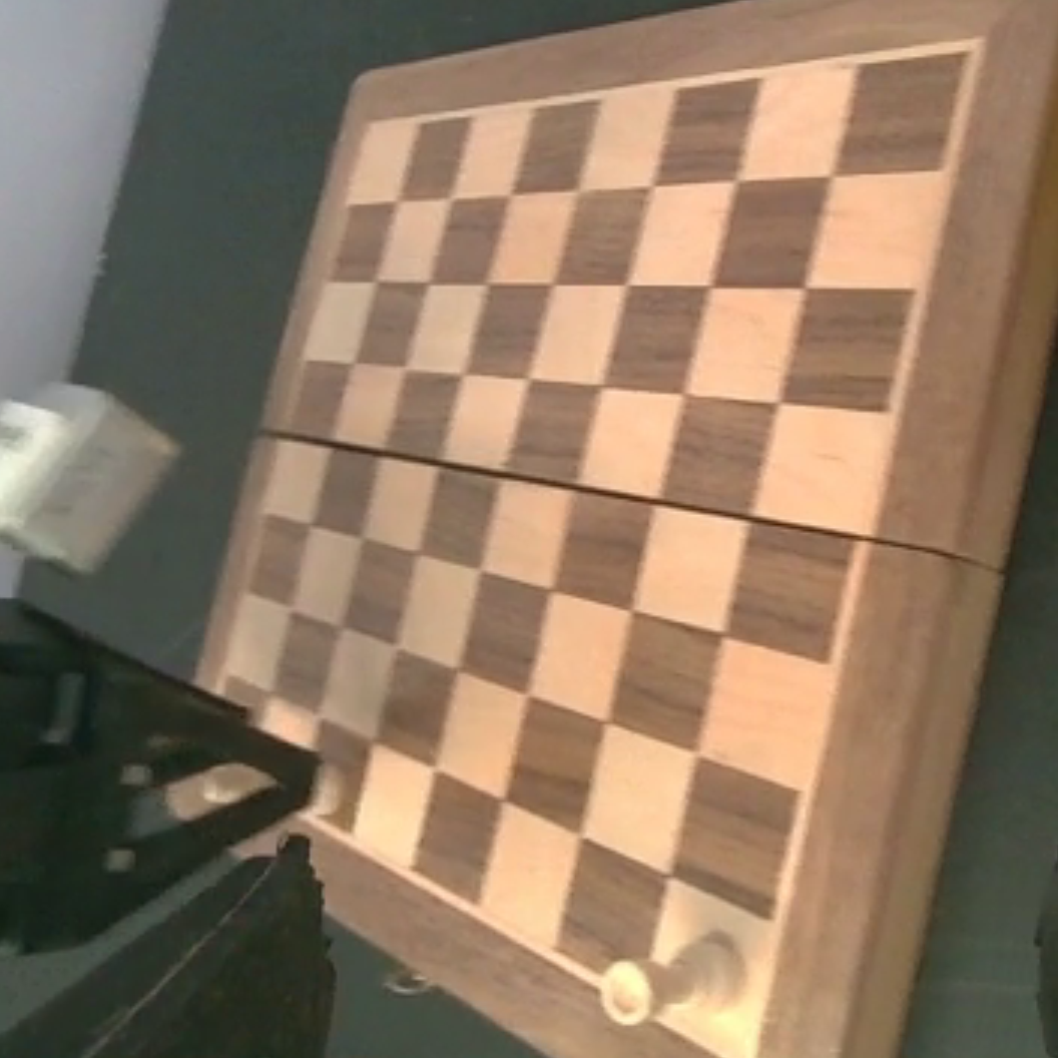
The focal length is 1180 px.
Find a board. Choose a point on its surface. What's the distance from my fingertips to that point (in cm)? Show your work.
Where the fingertips would meet: pixel (683, 915), depth: about 9.6 cm
Board: pixel (623, 518), depth: about 31.5 cm
Forward = object depth - fingertip depth = 31.5 - 9.6 = 21.9 cm
Right of the fingertips: about -1.0 cm
Down from the fingertips: about -3.0 cm
Total distance = sqrt(forward^2 + right^2 + down^2) = sqrt(21.9^2 + (-1.0)^2 + (-3.0)^2) = 22.1 cm
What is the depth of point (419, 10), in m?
0.478
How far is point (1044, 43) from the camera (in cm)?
26.3
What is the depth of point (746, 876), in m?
0.268
